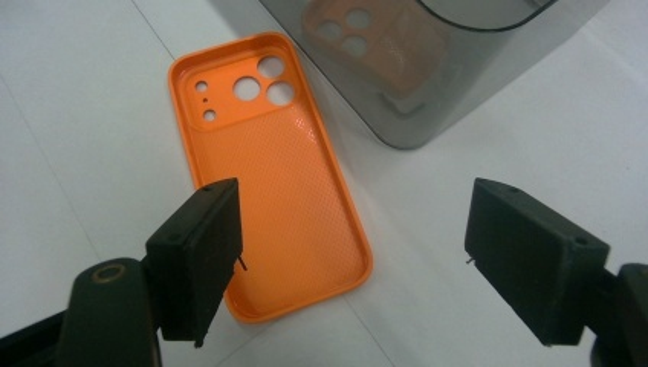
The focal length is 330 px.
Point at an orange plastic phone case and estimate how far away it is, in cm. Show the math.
Position in the image: (255, 138)
Opposite edges: (215, 48), (308, 304)
Size in pixels = √((308 - 215)² + (304 - 48)²) = 272 px
Real size ≈ 15.6 cm
Distance from the camera = focal length × real size / size in pixels = 330 × 15.6 / 272 = 18.9 cm
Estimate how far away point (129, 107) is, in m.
0.200
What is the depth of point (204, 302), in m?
0.072
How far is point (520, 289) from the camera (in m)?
0.077
